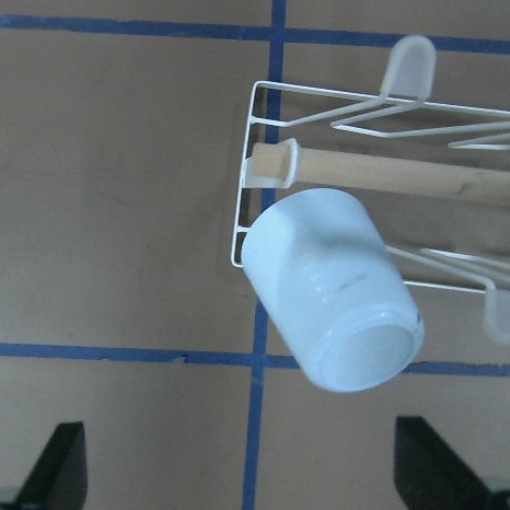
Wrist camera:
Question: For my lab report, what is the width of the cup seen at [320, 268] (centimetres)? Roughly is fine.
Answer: About 6 cm across.

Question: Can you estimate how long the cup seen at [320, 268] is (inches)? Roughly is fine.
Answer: I'd say 4 in.

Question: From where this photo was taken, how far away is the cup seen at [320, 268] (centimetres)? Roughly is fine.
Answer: 24 cm, roughly.

